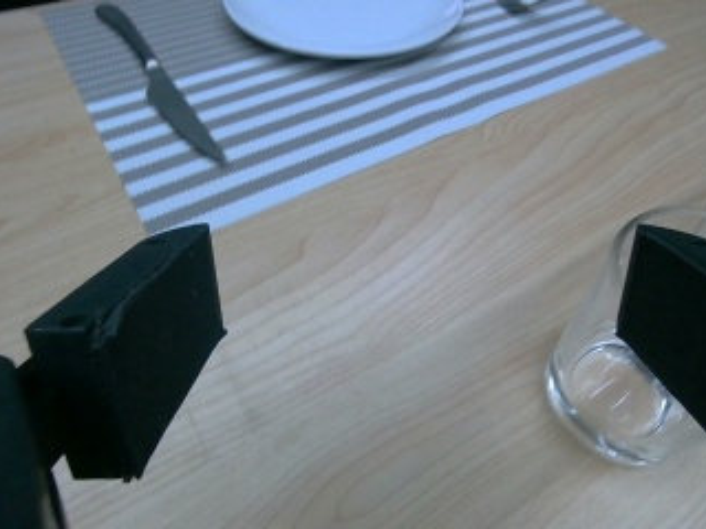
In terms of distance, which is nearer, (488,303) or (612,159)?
(488,303)

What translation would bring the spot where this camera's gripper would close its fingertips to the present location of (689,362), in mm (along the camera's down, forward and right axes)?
(21, -30, 44)

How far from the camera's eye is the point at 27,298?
24.5 centimetres

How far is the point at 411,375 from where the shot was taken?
0.22 metres

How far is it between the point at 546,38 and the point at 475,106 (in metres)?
0.13

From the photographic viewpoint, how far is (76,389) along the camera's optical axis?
2.63 inches

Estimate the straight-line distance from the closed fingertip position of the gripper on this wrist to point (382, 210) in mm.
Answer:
173

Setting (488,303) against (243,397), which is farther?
(488,303)

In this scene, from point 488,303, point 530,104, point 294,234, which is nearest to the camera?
point 488,303

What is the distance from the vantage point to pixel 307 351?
22.4 cm

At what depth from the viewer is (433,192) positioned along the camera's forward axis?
0.940ft

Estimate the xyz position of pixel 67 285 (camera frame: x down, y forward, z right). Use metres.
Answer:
(0.010, 0.250, -0.141)

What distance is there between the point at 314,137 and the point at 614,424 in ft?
0.78

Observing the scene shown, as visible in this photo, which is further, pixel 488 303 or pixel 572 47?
pixel 572 47

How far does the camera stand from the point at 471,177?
29.6 centimetres

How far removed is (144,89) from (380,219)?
0.667 feet

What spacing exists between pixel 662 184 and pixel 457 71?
17.2cm

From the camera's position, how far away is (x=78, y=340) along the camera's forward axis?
6.4 cm

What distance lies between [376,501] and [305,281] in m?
0.11

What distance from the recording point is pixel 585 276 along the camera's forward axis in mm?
249

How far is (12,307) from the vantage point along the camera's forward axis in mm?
242

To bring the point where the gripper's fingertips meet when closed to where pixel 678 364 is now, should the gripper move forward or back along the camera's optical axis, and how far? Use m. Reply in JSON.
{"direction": "back", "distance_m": 0.028}

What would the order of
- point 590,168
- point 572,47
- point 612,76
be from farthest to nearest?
1. point 572,47
2. point 612,76
3. point 590,168

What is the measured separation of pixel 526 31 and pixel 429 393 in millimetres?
350

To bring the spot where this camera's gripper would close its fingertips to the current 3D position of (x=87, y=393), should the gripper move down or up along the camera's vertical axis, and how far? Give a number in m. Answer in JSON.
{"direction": "down", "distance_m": 0.022}

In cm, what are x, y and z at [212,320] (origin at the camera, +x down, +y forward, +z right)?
(1.1, 9.7, -2.7)

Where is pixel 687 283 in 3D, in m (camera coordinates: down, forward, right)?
(0.003, 0.077, 0.057)
